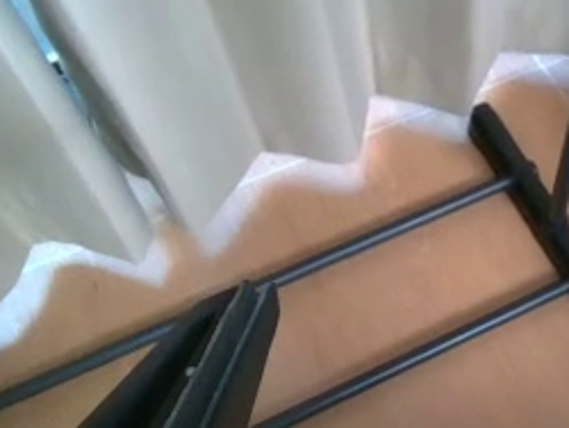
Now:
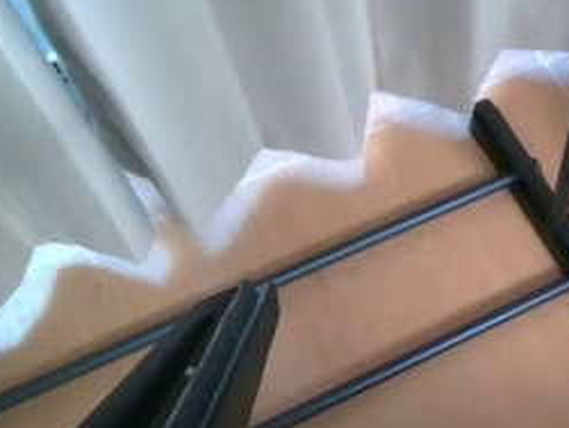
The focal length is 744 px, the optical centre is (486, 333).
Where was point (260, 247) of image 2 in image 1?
[258, 248]
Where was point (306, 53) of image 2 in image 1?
[305, 55]
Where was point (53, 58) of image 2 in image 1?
[53, 58]
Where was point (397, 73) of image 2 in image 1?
[396, 77]
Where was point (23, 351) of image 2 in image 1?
[20, 350]
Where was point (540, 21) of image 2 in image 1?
[538, 24]
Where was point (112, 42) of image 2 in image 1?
[112, 42]
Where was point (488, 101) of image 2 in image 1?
[486, 104]
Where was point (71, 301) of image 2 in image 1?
[69, 300]
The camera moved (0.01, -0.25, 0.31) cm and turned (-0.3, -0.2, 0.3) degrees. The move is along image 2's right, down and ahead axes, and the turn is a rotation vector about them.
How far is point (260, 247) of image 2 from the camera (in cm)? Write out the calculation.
Match in image 1: (258, 248)
Lens distortion: small
With the camera's turn undone = (258, 248) rotated by (0.3, 0.2, -0.3) degrees = (260, 245)
Disparity in y = 245 - 247 = -2 px, too small to triangulate
Estimated depth ≈ 93.0 cm
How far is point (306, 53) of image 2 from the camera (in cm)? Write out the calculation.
Match in image 1: (305, 55)
Lens distortion: small
With the camera's turn undone = (305, 55) rotated by (0.3, 0.2, -0.3) degrees = (306, 52)
Disparity in y = 52 - 53 = -1 px, too small to triangulate
Estimated depth ≈ 76.7 cm
